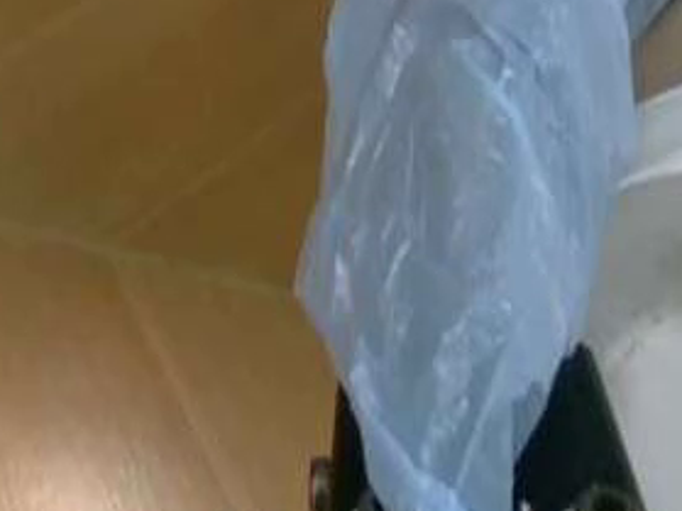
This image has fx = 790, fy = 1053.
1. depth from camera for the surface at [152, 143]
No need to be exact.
0.58 m
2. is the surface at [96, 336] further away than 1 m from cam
no
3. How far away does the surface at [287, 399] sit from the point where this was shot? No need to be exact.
0.53 m
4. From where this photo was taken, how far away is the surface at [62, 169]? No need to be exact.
0.57 m
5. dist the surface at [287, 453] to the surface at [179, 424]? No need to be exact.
0.07 m
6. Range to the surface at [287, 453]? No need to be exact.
0.52 m
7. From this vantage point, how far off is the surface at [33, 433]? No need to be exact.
0.52 m
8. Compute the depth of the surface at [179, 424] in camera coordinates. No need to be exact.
0.52 m
